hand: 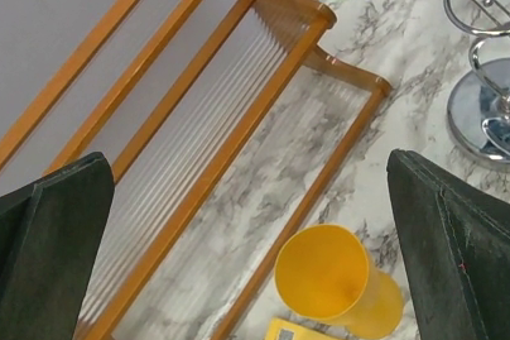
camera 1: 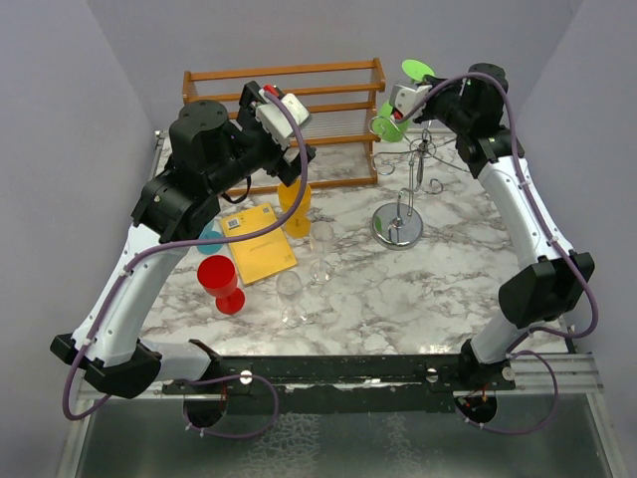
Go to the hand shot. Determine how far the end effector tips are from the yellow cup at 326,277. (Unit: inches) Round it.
15
